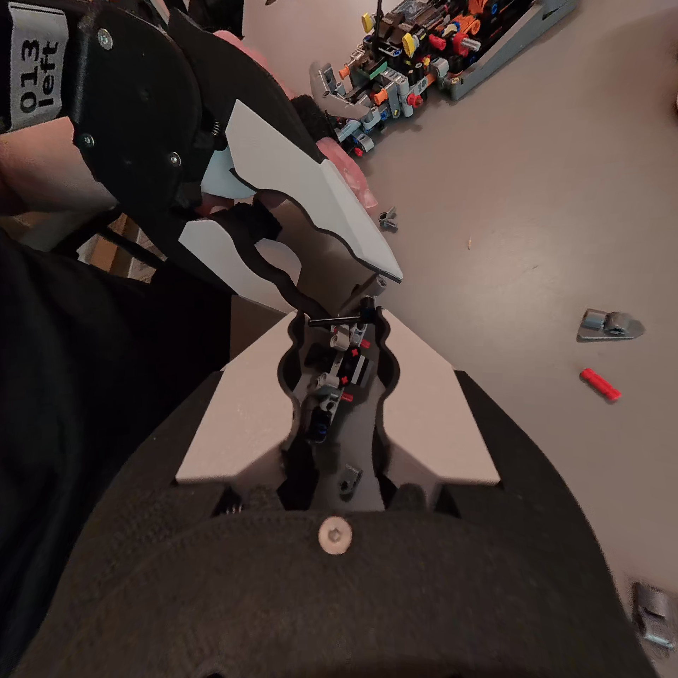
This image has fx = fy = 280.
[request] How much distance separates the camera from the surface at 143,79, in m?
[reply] 0.113 meters
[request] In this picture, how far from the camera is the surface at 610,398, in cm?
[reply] 12.4 centimeters
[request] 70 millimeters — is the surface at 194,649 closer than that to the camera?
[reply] Yes
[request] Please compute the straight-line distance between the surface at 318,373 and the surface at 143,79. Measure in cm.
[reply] 15.8 centimeters
